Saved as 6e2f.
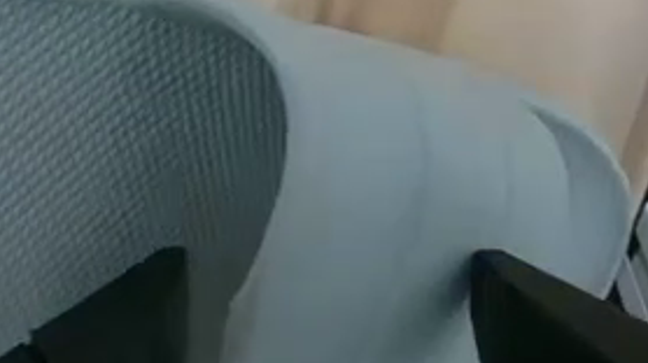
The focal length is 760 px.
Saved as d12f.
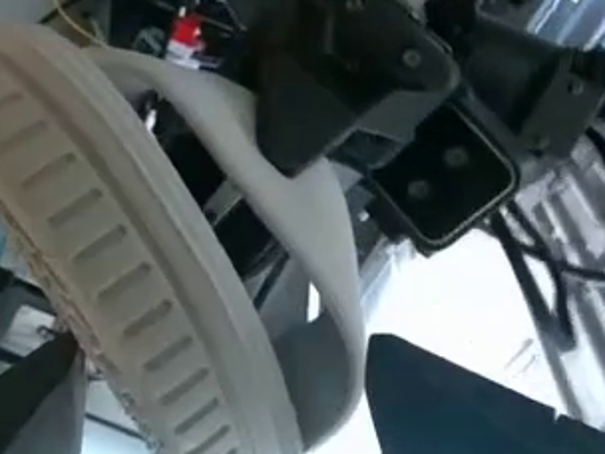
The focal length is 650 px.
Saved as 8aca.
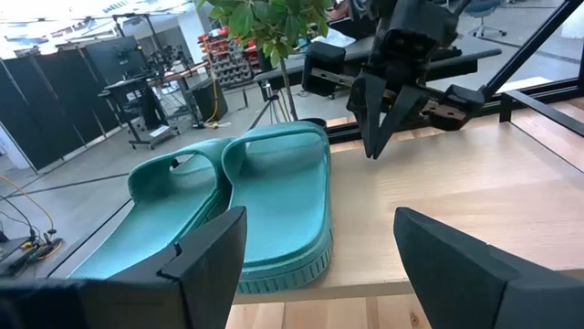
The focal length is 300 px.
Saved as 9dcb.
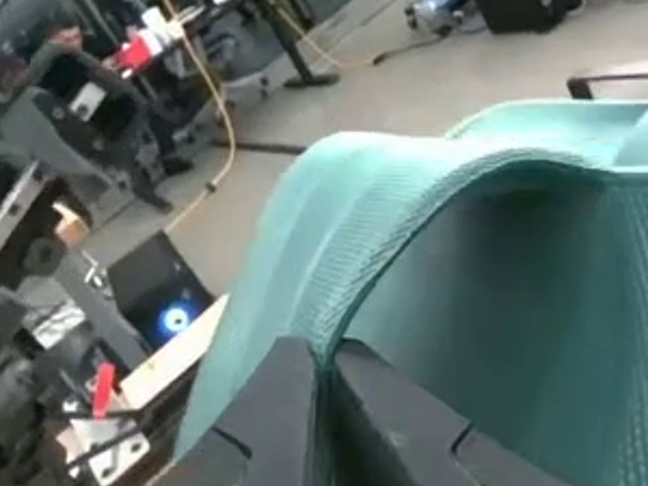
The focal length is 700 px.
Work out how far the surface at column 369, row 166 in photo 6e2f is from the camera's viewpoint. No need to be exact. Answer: 10 cm
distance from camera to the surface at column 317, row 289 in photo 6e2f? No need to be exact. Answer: 10 cm
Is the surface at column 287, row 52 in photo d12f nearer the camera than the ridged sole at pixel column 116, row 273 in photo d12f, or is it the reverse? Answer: the ridged sole at pixel column 116, row 273 in photo d12f
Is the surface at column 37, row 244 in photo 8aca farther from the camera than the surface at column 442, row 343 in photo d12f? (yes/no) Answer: no
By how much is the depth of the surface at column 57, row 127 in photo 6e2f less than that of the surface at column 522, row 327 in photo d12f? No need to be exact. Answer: 355 cm
